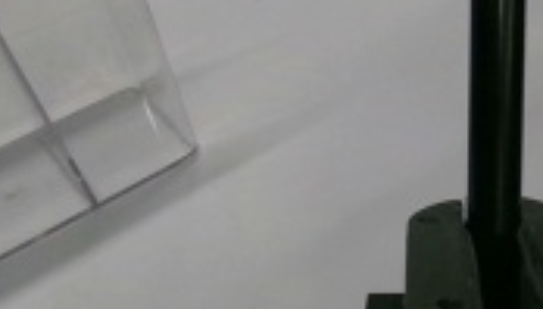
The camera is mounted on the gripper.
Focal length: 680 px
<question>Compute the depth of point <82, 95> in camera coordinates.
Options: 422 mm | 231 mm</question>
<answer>231 mm</answer>
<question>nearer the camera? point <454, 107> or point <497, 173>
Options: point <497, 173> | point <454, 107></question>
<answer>point <497, 173></answer>
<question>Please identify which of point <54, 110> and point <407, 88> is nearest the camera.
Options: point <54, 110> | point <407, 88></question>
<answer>point <54, 110></answer>
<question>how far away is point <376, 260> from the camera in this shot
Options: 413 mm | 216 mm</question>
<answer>216 mm</answer>
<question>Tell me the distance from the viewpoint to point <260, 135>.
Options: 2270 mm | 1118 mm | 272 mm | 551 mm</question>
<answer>272 mm</answer>
